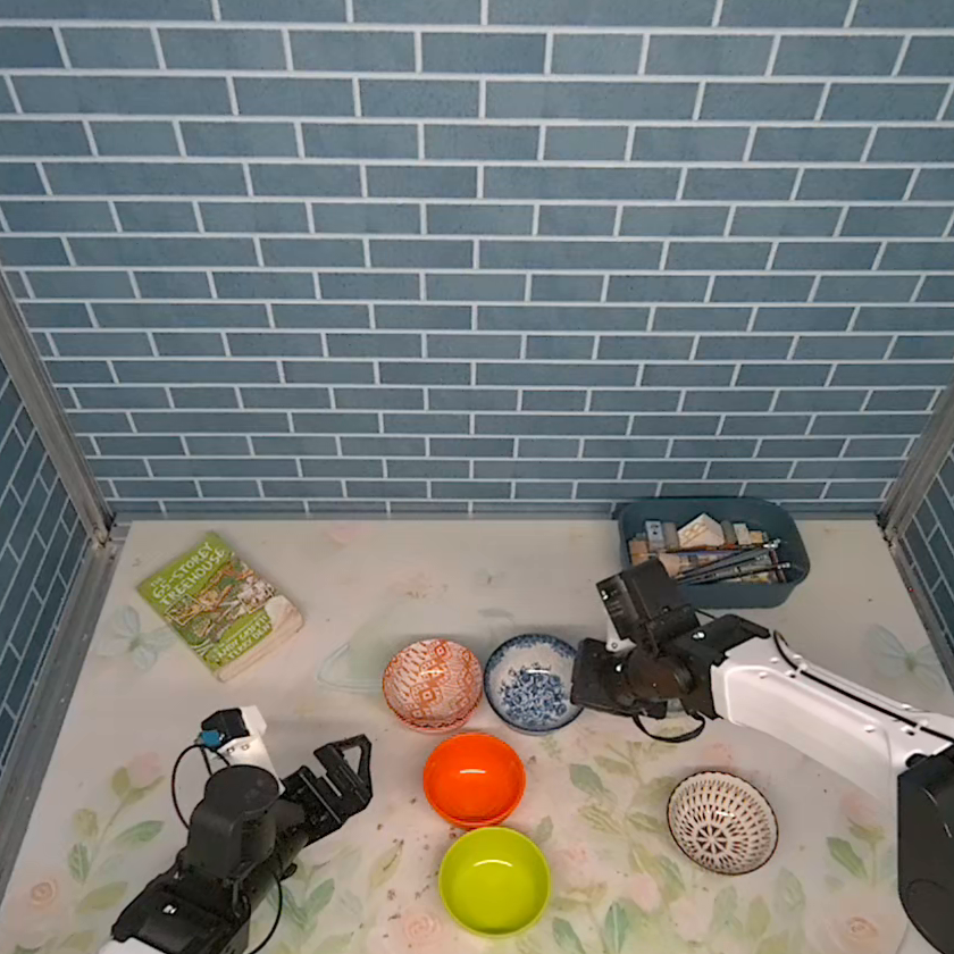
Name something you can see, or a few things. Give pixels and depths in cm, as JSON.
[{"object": "plain orange bowl", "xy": [473, 780], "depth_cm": 93.4}]
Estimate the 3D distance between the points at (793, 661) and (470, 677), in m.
0.444
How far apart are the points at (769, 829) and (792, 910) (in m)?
0.087
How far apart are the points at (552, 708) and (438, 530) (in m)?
0.375
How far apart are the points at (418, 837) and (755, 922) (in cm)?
36.5
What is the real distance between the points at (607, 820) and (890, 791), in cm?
45.0
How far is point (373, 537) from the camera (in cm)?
121.1
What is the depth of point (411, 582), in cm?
115.9
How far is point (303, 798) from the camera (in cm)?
74.0
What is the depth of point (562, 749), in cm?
98.9
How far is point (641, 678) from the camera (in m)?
0.764
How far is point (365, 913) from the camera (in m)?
0.871
